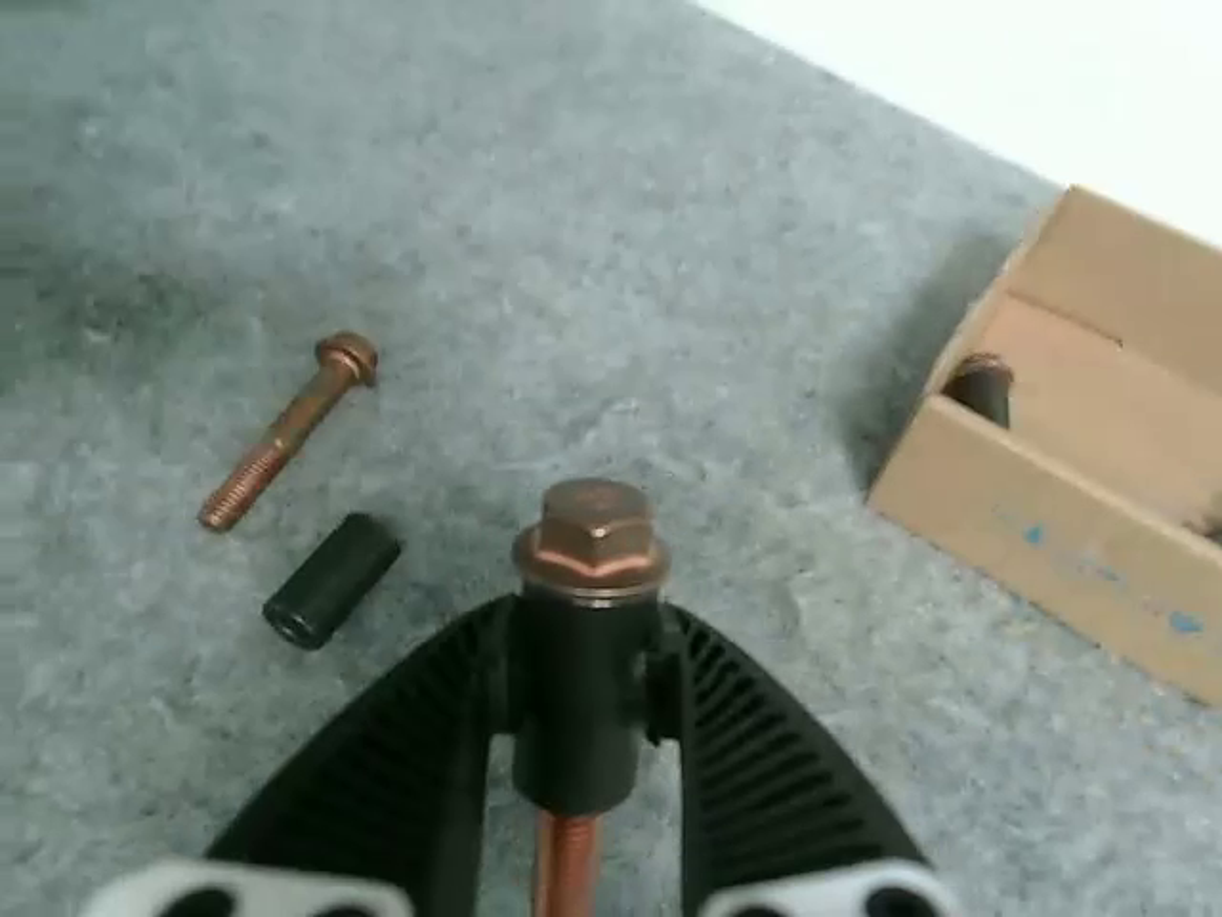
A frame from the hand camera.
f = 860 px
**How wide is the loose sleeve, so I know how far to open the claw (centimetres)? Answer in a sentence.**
To grasp the loose sleeve, the gripper must open about 1.8 cm.

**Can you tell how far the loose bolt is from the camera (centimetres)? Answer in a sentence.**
From the viewpoint of this photo, the loose bolt is 25.0 cm away.

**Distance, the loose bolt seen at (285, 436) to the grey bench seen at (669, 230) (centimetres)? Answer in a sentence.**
Measured in 3D, the distance from the loose bolt to the grey bench is 17.9 cm.

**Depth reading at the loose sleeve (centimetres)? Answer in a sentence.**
The range from the camera to the loose sleeve is 21.9 cm.

